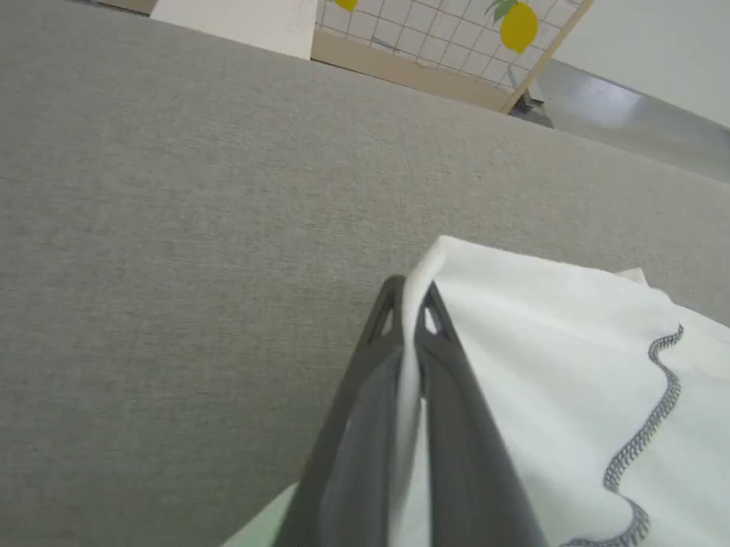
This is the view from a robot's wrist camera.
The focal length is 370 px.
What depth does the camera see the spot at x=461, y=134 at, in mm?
roughly 261mm
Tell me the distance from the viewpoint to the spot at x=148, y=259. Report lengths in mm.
roughly 170mm
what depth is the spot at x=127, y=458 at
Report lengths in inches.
roughly 5.5in
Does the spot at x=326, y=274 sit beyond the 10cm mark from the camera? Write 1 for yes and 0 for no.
1
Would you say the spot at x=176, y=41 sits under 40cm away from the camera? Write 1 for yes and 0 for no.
1
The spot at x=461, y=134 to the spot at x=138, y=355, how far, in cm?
roughly 23.3cm
